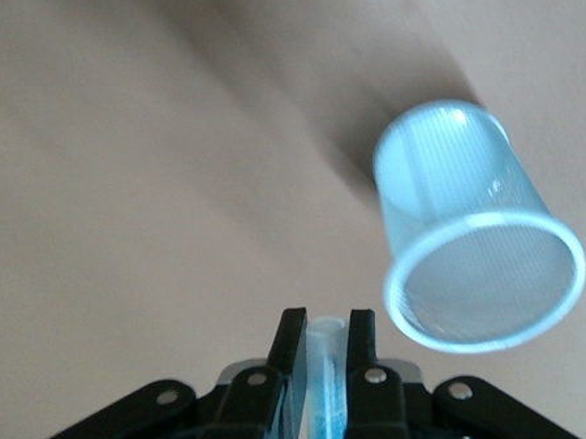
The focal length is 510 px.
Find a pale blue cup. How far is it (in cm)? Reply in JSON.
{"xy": [466, 300], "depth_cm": 26.3}
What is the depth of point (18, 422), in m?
0.401
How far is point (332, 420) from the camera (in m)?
0.139
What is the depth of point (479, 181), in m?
0.224
